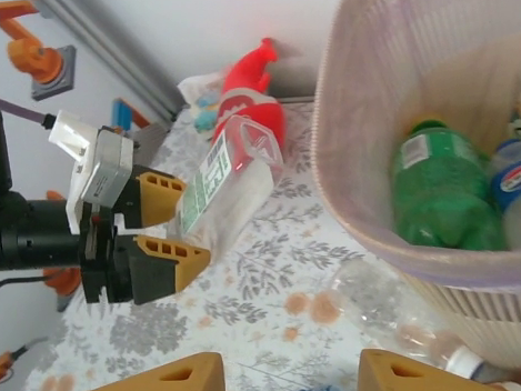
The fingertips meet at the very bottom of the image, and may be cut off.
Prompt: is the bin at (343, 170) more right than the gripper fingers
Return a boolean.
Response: true

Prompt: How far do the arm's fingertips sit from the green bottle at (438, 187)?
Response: About 19.7 cm straight-line.

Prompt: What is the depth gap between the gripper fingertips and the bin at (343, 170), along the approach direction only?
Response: I'd say 16.2 cm.

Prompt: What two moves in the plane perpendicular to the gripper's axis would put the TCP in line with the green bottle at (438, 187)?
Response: You'd move 8.9 cm right and 3.0 cm down.

